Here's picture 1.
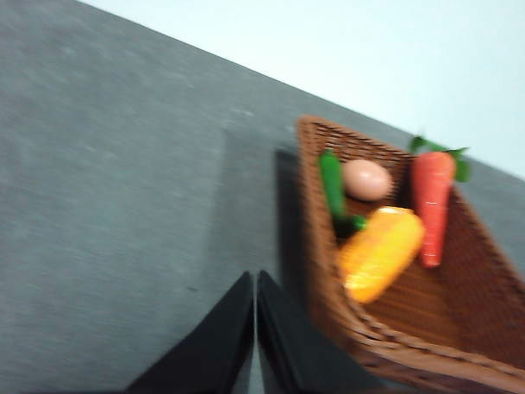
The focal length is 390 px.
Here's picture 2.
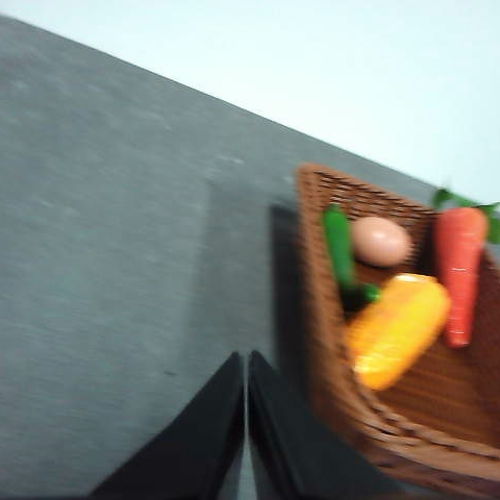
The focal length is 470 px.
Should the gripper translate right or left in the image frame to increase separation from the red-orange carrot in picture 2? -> Left.
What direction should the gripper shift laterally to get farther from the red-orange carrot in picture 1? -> Left.
